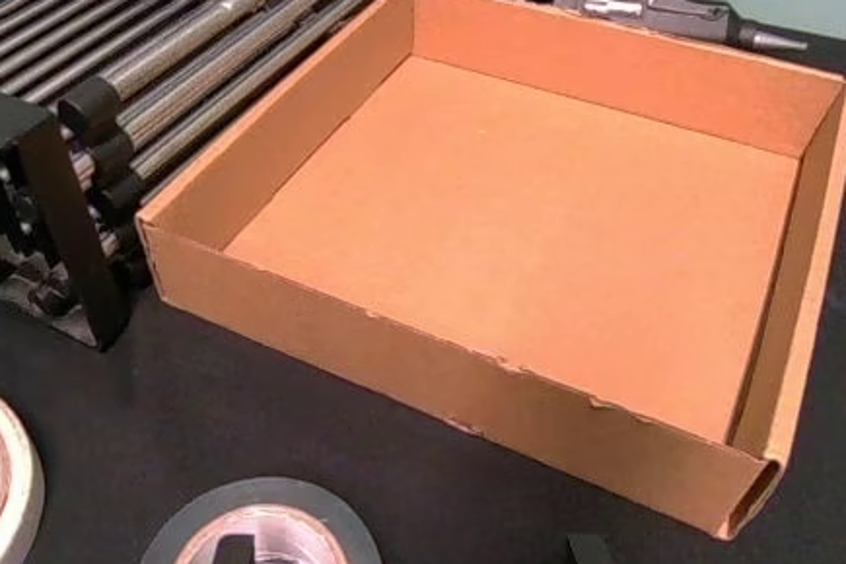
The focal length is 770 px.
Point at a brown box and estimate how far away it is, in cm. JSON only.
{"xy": [545, 224], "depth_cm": 30.2}
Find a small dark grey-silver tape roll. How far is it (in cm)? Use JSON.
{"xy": [247, 506], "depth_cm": 20.3}
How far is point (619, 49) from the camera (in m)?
0.34
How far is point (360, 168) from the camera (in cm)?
32.6
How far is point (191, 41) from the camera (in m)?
0.25
